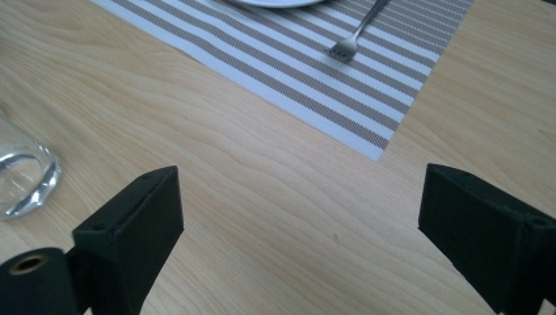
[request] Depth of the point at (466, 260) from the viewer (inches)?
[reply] Roughly 3.1 inches.
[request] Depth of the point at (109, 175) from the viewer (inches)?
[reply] Roughly 9.2 inches.
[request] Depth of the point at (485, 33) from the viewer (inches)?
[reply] Roughly 12.2 inches.
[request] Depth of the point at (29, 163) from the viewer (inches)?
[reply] Roughly 9.0 inches.
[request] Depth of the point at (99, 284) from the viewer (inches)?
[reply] Roughly 2.4 inches.
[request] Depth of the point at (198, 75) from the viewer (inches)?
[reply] Roughly 11.1 inches.
